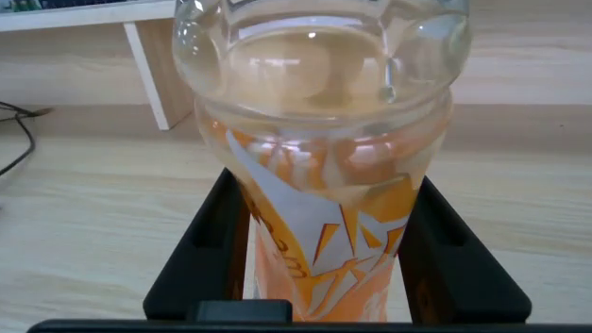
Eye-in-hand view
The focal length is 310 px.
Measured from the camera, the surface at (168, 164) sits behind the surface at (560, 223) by 14 cm.
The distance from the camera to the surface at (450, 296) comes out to 7 cm.
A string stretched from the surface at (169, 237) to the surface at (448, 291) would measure 27 cm.
